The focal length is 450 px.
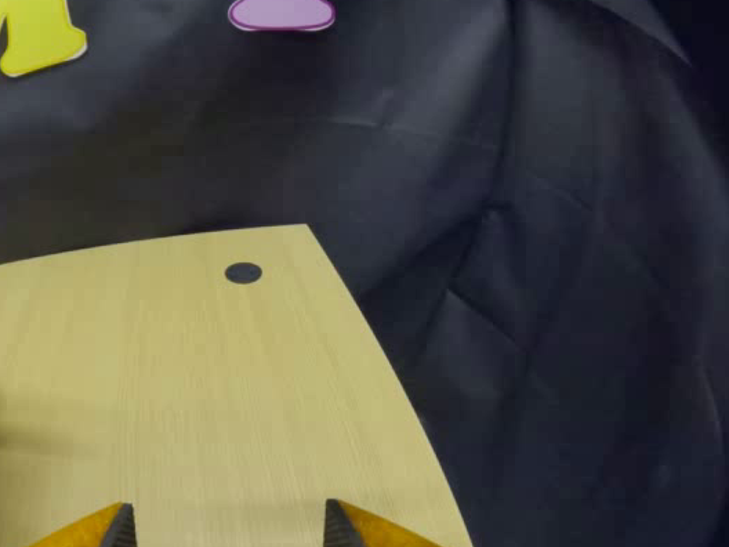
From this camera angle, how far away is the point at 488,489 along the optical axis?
3.522 ft

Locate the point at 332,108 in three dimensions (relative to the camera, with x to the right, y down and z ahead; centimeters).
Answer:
(-3.6, -31.7, 69.9)

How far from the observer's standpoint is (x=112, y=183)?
61.8 cm

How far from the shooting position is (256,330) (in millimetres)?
545

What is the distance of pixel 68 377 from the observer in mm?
424

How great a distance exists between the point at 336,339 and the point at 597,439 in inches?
28.14

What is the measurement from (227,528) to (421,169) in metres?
0.758

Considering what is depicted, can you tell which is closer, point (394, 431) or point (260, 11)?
point (394, 431)

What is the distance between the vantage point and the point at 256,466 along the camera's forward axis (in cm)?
37.4

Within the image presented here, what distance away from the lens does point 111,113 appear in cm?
54.8

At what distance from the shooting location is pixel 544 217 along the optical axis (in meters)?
0.891

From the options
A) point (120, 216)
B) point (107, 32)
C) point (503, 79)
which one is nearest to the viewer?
point (107, 32)

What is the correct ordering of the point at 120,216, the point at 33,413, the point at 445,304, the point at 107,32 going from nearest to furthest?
1. the point at 33,413
2. the point at 107,32
3. the point at 120,216
4. the point at 445,304

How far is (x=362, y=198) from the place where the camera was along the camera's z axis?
2.698 ft

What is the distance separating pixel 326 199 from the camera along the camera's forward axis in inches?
31.20

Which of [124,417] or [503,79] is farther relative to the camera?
[503,79]

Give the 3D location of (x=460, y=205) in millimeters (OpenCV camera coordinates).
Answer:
(215, -169, 936)

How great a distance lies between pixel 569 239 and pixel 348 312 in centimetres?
54.8

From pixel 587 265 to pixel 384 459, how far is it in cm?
66.2

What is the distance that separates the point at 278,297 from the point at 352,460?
11.70 inches

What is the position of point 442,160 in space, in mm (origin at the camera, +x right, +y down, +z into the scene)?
(169, -256, 858)

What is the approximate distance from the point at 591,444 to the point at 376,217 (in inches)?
29.16
